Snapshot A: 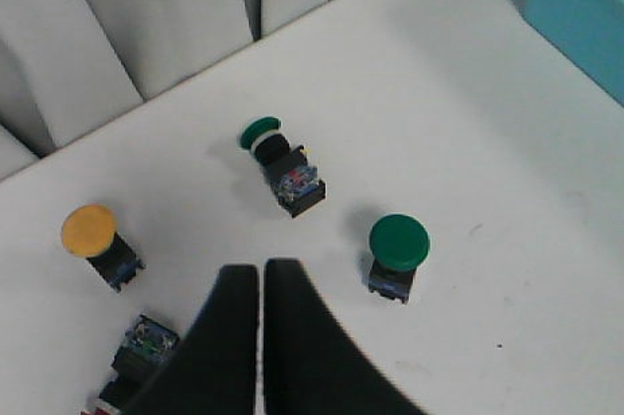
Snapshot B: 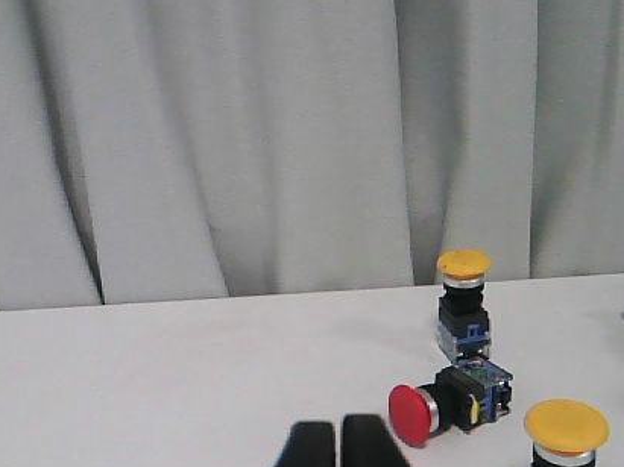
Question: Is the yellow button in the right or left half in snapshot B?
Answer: Right.

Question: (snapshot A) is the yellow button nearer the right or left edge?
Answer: Left.

